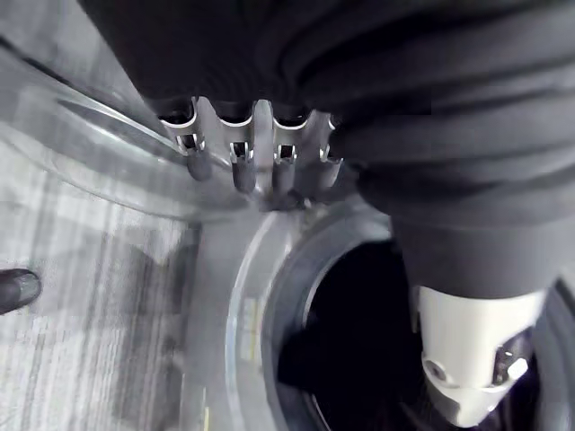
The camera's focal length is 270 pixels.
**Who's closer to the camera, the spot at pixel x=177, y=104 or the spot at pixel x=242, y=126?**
spot at pixel x=177, y=104

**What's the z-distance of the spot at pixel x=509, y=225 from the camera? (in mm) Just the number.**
65

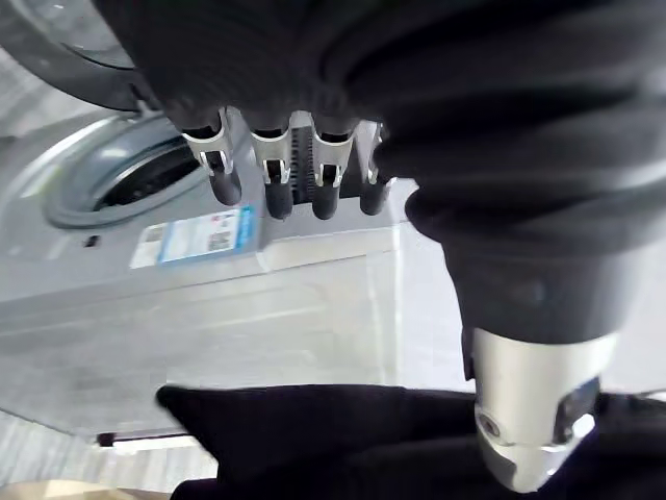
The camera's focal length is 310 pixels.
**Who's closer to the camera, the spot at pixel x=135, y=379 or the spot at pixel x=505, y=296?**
spot at pixel x=505, y=296

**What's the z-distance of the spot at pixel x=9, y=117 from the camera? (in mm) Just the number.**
696

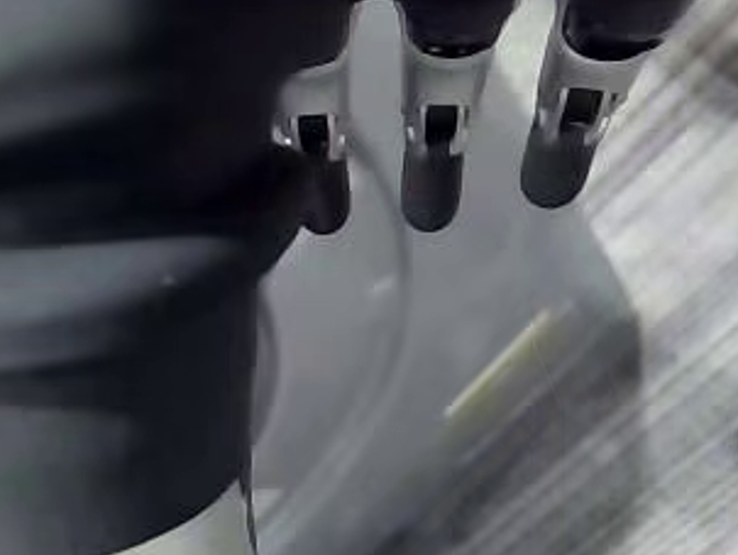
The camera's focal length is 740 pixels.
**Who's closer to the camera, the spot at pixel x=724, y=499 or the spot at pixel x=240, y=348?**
spot at pixel x=240, y=348

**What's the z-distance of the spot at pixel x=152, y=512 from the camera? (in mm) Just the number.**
60

